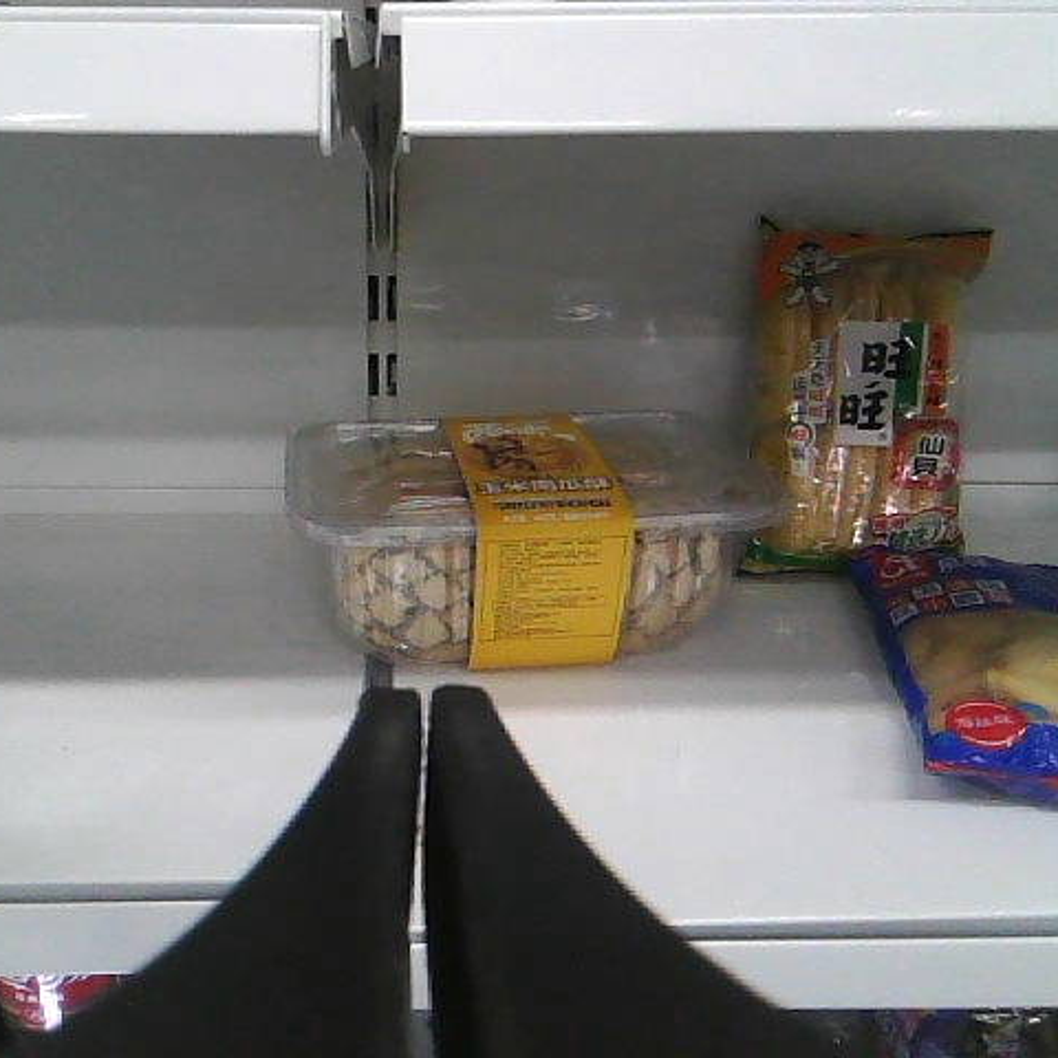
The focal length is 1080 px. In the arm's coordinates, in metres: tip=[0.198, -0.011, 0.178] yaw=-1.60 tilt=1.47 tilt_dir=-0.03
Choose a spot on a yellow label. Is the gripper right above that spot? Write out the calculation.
Yellow label: pixel (552, 508)
Where the gripper would land: below the picture
Offset right in the picture ≈ 0.063 m
Offset up in the picture ≈ 0.348 m
Picture right, in the arm's axes = (cos(yaw), sin(yaw)) = (cos(-1.60), sin(-1.60)) = (-0.029, -1.000)
Picture up, in the arm's axes = (-sin(yaw), cos(yaw)) = (1.000, -0.029)
Move = offset right · picture right + offset up · picture up = 0.063 · (-0.029, -1.000) + 0.348 · (1.000, -0.029) = (0.346, -0.073) m
Goal = tip + move = (0.198, -0.011) + (0.346, -0.073) = (0.544, -0.084) m
Distance to move = √(0.346² + (-0.073)²) = 0.354 m
Lined up (within 0.02 m)? 0.354 ≥ 0.02, so no
